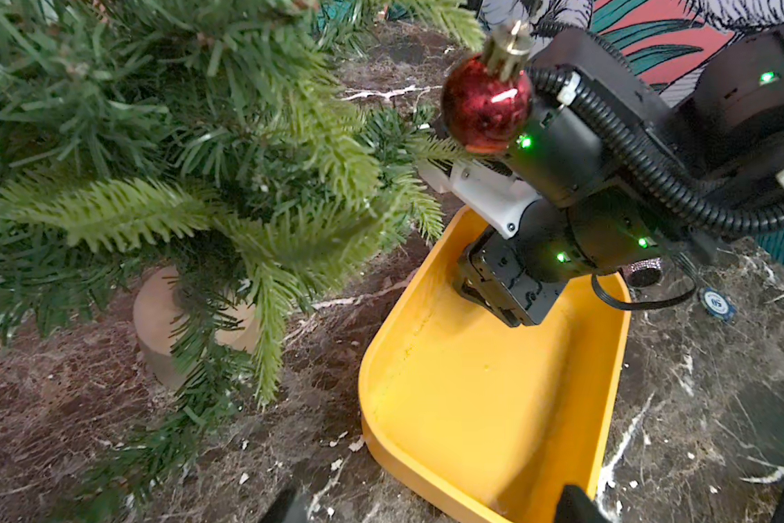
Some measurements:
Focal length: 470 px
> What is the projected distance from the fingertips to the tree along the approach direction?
About 68mm
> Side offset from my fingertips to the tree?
Left by 109mm
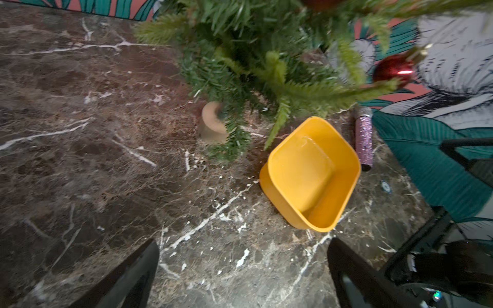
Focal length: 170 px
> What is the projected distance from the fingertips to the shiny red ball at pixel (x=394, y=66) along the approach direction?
About 85mm
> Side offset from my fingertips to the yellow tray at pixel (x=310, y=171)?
Right by 167mm
